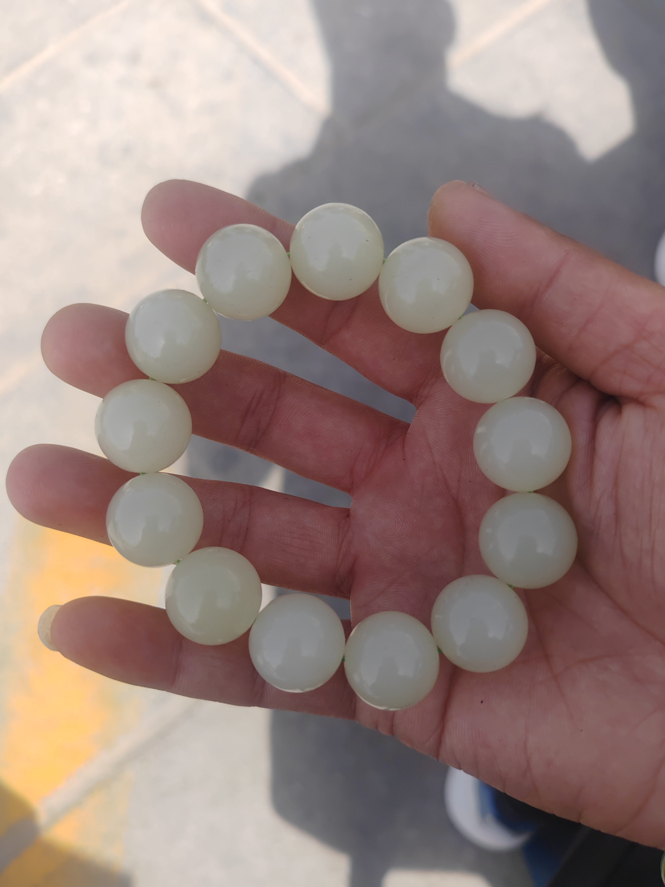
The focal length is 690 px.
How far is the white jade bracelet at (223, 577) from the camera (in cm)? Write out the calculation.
Edge pixels: (359, 207), (359, 699)
True size ≈ 9.9 cm
Size in pixels = 699 - 207 = 492 px
Distance from the camera = focal length · true size / size in pixels = 690 · 9.9 / 492 = 13.9 cm
